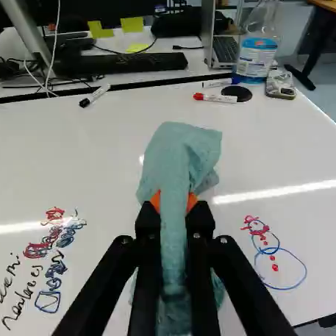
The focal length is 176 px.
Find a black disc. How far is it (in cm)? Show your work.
Pixel: (238, 93)
Edges: (221, 93), (251, 93)
Span in the image = 251 - 221 = 30 px
True span ≈ 8.8 cm
Distance from the camera = focal length × true span / span in the image = 176 × 8.8 / 30 = 51.6 cm
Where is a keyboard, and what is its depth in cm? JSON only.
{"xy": [120, 63], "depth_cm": 59.6}
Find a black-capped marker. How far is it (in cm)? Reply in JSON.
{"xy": [94, 95], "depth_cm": 51.0}
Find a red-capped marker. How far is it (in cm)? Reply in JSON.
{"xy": [217, 98], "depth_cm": 49.1}
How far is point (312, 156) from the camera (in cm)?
36.8
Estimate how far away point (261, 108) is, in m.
0.474
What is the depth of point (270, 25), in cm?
45.0
